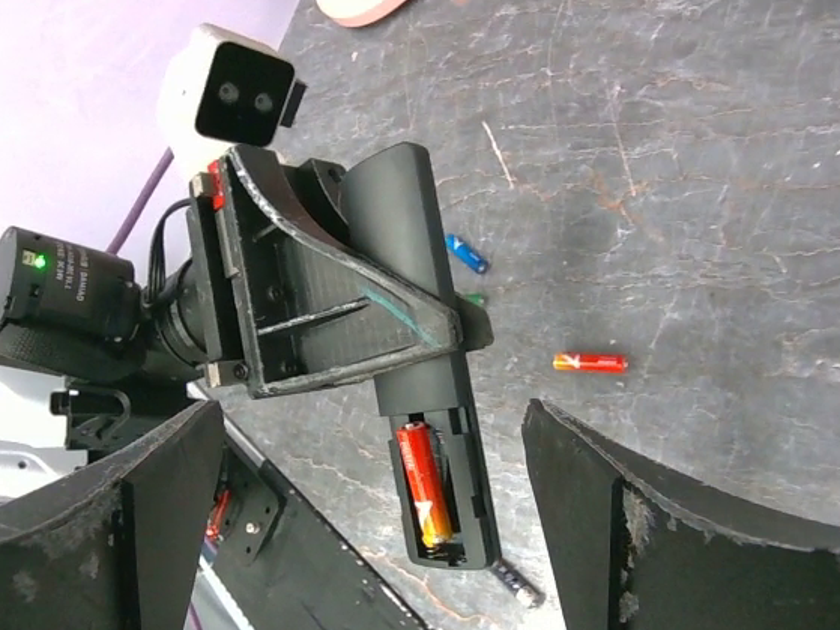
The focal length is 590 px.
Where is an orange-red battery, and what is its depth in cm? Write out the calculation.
Position in the image: (413, 436)
Endpoints: (411, 423), (438, 545)
Span in the image = sqrt((438 - 411)**2 + (545 - 423)**2) = 125 px
True span ~ 4.3 cm
Distance from the camera = focal length * true span / span in the image = 590 * 4.3 / 125 = 20.3 cm
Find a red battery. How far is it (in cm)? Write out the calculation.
Position in the image: (567, 361)
Endpoints: (553, 362), (627, 365)
Span in the image = sqrt((627 - 553)**2 + (365 - 362)**2) = 74 px
True span ~ 4.3 cm
Distance from the camera = focal length * true span / span in the image = 590 * 4.3 / 74 = 34.3 cm
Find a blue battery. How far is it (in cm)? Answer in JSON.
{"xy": [460, 248], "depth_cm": 42.6}
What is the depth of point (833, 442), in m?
0.27
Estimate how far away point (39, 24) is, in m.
0.58
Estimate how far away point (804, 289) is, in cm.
29.1
